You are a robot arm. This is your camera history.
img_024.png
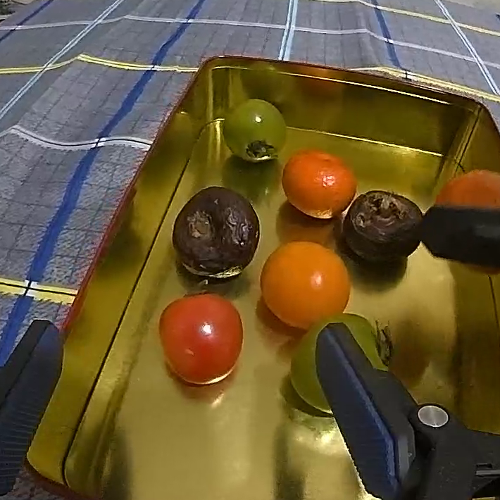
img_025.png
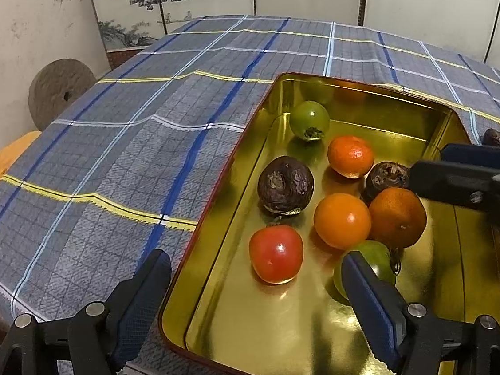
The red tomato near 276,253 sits 145mm from the camera.
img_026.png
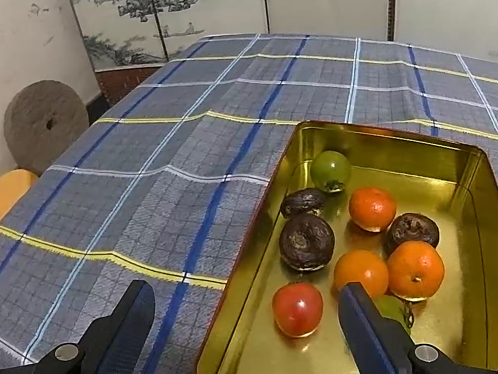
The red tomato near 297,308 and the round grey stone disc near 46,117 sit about 1569mm from each other.
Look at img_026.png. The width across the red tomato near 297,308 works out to 31mm.
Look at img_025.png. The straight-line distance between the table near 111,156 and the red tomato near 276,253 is 190mm.
